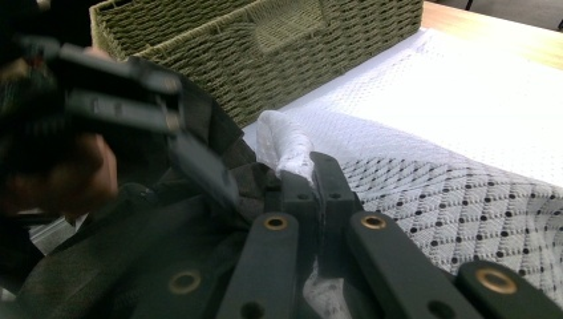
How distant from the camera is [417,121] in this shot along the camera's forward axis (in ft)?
0.94

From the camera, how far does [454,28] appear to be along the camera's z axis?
39.4cm

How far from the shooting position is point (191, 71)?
0.28 metres

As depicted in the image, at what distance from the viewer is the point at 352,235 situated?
7.3cm

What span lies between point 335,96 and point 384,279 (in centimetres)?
30.4

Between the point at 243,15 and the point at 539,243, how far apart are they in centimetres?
27.2

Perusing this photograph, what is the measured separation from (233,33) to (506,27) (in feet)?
1.17

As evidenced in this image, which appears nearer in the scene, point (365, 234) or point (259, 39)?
point (365, 234)

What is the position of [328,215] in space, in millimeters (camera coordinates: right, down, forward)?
(14, 16, 83)

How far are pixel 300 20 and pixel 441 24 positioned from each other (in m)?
0.24

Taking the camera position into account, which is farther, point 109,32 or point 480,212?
point 109,32

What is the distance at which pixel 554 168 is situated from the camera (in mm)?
222

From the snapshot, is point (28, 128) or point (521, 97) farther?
point (521, 97)

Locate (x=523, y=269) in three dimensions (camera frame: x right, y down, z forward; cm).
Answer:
(9.4, 4.2, 11.1)

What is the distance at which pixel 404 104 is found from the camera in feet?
1.00

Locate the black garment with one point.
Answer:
(133,253)

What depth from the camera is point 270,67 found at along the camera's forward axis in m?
0.32

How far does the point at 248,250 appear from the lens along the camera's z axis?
64 millimetres
